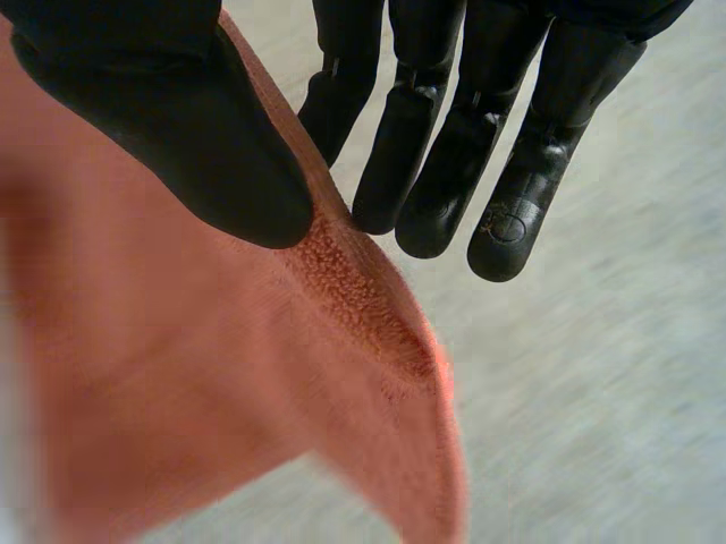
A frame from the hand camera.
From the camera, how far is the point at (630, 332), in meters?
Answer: About 0.678 m
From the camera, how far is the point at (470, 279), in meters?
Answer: About 0.648 m
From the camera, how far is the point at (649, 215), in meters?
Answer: About 0.712 m
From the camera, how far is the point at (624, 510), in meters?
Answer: About 0.638 m
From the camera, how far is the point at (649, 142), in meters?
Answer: About 0.731 m
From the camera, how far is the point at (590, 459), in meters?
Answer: About 0.641 m
